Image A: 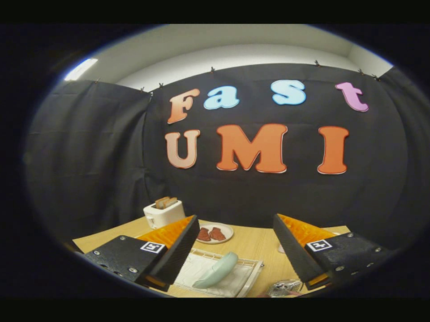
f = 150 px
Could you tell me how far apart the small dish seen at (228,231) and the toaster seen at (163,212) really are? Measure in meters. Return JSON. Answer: {"value_m": 0.312}
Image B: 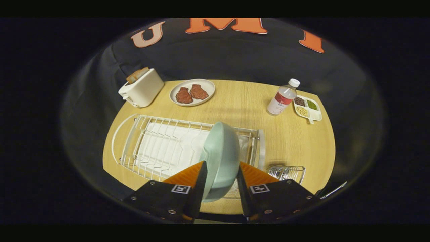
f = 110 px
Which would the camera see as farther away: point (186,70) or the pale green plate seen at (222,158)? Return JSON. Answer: {"value": "point (186,70)"}
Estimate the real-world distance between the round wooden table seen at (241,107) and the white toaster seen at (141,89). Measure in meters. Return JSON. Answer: {"value_m": 0.419}
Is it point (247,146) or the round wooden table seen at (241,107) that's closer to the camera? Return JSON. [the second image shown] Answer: {"value": "point (247,146)"}
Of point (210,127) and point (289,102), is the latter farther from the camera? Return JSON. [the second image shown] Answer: {"value": false}
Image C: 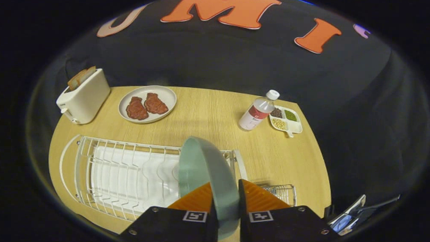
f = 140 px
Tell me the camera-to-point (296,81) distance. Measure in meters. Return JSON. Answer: {"value_m": 0.563}
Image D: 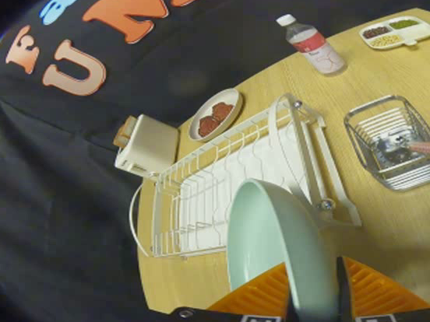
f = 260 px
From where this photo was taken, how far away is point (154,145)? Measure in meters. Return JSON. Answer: {"value_m": 0.742}
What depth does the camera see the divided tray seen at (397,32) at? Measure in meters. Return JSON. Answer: {"value_m": 0.357}
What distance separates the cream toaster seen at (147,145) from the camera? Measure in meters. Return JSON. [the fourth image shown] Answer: {"value_m": 0.721}
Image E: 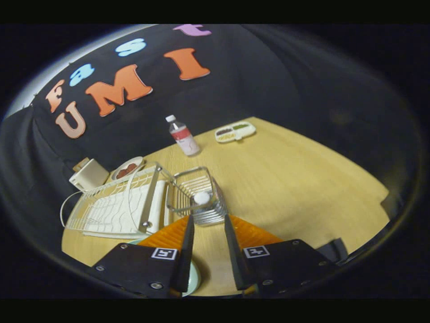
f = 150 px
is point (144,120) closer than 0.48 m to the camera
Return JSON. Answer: {"value": false}
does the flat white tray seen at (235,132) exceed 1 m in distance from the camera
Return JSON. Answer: {"value": false}
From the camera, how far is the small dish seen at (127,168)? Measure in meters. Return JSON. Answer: {"value_m": 0.599}
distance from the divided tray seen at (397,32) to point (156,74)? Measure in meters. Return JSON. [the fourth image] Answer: {"value_m": 0.704}
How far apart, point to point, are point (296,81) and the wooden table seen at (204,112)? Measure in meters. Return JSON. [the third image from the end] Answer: {"value_m": 0.471}
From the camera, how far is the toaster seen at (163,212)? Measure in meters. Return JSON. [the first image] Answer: {"value_m": 0.566}
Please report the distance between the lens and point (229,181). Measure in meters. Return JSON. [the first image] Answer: {"value_m": 0.735}
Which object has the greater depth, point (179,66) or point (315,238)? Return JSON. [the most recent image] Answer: {"value": "point (179,66)"}
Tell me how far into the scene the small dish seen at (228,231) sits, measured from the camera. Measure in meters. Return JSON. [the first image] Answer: {"value_m": 0.607}
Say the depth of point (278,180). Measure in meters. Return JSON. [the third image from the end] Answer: {"value_m": 0.363}
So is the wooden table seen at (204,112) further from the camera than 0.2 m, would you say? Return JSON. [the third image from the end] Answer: {"value": true}
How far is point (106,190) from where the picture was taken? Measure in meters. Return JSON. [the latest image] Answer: {"value_m": 0.522}
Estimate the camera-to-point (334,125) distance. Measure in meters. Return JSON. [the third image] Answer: {"value_m": 0.644}
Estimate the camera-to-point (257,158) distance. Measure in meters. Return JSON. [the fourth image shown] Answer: {"value_m": 0.478}
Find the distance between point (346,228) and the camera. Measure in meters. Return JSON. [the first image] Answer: {"value_m": 0.408}
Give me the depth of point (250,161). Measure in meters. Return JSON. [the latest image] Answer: {"value_m": 0.397}
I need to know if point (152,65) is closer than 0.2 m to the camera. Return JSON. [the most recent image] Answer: {"value": false}
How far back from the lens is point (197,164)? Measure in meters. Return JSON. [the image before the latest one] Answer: {"value_m": 0.636}
